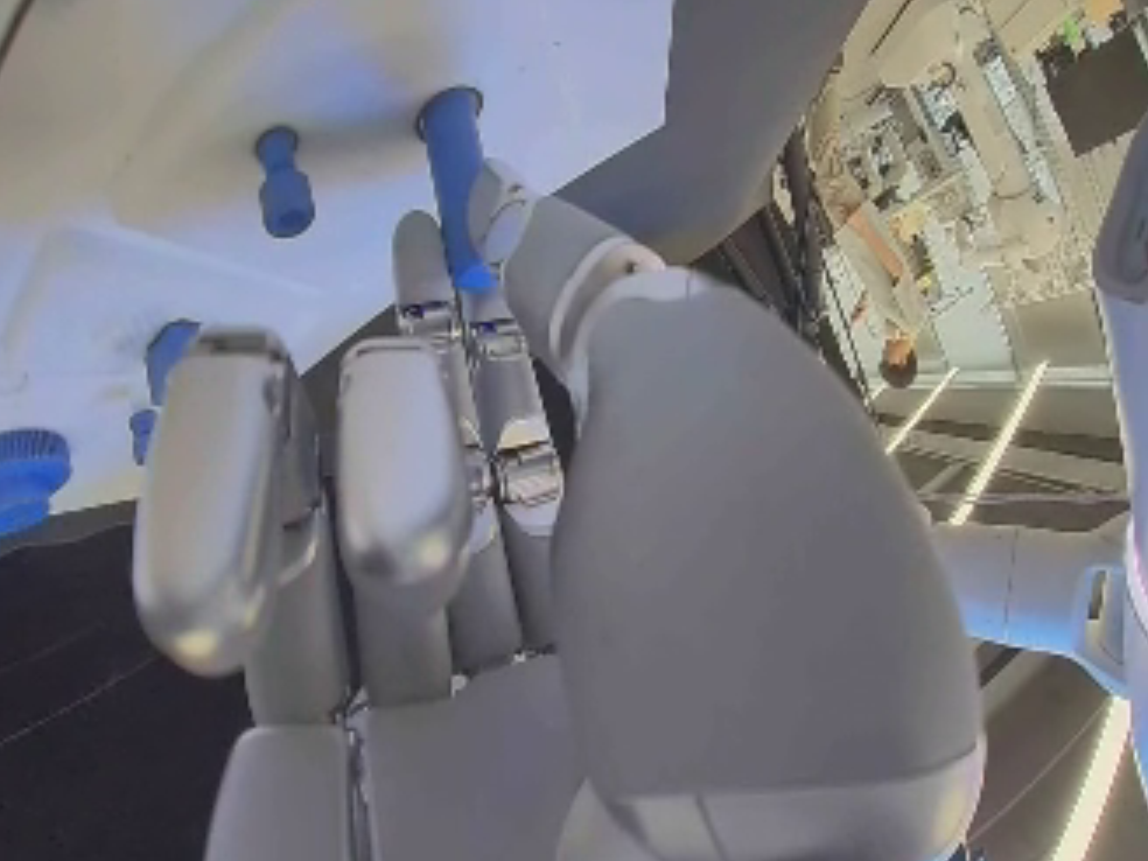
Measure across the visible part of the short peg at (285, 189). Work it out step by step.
Real size ≈ 2.3 cm
Edges: (281, 127), (289, 235)
Apparent size = √((289 - 281)² + (235 - 127)²) = 108 px
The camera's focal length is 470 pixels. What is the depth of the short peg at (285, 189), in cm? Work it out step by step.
Distance = focal length × real size / apparent size = 470 × 2.3 / 108 = 10.0 cm
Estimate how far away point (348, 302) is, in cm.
20.1
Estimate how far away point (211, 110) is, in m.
0.08
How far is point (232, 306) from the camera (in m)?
0.14
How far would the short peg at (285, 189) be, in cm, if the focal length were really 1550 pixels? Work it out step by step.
Distance = focal length × real size / apparent size = 1550 × 2.3 / 108 = 33.0 cm
